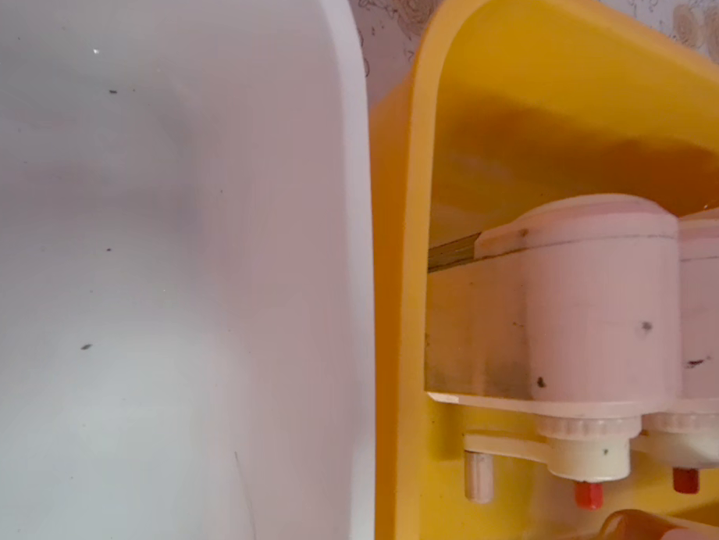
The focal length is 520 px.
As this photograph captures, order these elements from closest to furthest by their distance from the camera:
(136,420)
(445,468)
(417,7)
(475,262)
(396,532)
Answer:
(396,532) < (136,420) < (475,262) < (445,468) < (417,7)

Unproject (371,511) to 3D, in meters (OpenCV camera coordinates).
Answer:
(0.003, 0.058, 0.126)

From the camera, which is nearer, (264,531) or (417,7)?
(264,531)

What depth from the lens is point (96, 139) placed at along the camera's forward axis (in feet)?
0.55

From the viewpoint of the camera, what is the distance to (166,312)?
17.0 cm

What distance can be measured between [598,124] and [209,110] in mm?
160

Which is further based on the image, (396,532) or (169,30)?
(169,30)

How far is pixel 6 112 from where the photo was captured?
0.15 meters

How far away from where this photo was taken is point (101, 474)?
0.15 meters

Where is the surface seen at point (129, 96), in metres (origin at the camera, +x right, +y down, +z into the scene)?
(-0.075, -0.051, 0.173)

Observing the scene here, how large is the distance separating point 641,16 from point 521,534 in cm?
28.2

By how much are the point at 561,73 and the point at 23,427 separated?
21.1 cm

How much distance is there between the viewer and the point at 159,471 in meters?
0.16

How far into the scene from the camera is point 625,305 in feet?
0.54

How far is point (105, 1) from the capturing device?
0.16 m

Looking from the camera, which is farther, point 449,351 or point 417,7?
point 417,7

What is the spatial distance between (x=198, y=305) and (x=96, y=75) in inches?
2.91

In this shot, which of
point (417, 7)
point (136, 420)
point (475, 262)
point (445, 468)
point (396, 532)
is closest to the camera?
point (396, 532)

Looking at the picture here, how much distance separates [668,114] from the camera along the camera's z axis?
232mm

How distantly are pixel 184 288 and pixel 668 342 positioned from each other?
0.510ft

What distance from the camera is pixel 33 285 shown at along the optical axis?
152mm

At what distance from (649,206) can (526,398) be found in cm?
7.0

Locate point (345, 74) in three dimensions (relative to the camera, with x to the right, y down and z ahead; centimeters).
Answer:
(-0.4, -4.4, 13.5)
